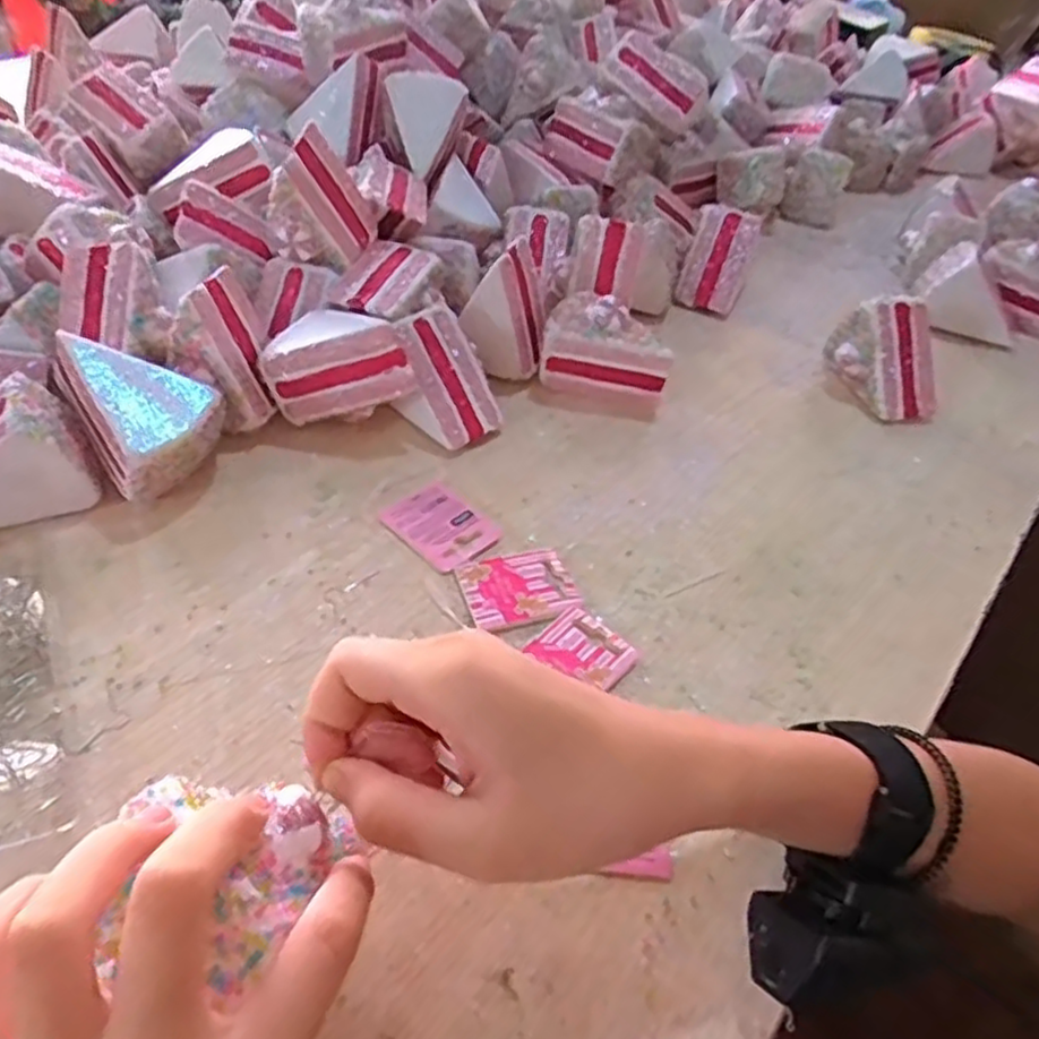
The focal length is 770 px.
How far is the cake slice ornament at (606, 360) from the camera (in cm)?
53.8
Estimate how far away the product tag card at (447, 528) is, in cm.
44.1
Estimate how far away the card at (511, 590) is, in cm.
41.0
